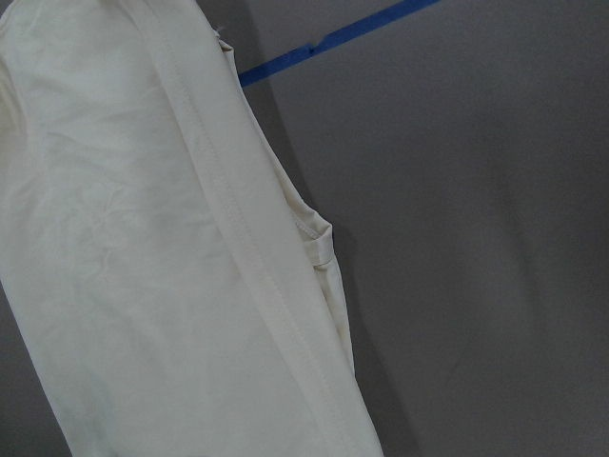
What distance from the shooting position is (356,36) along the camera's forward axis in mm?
291

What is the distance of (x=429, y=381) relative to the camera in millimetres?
290

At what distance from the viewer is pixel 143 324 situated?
0.339 metres

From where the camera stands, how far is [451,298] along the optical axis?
0.933 feet

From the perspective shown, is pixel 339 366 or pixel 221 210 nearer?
pixel 339 366

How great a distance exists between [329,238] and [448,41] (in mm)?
147

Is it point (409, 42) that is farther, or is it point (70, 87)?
point (70, 87)

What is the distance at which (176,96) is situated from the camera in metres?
0.323

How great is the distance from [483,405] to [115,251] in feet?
0.945

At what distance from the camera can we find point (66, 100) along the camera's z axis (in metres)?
0.360

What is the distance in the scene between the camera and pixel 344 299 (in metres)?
0.304

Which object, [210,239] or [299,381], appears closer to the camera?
[299,381]

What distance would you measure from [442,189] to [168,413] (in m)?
0.259

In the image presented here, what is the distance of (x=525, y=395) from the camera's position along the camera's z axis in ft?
0.899

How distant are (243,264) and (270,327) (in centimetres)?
4.9

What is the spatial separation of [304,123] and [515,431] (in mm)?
242

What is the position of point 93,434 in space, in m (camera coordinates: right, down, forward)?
(-0.170, 0.166, 0.351)

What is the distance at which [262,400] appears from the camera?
0.316 metres

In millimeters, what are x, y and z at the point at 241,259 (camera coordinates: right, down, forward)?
(-46, 23, 317)

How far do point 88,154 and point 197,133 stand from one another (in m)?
0.102

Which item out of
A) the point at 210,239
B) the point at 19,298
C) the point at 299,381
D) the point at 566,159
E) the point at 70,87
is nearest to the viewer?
the point at 566,159

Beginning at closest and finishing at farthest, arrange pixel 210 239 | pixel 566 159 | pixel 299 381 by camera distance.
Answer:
1. pixel 566 159
2. pixel 299 381
3. pixel 210 239

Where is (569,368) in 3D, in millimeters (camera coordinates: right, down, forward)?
(161, 86, 267)
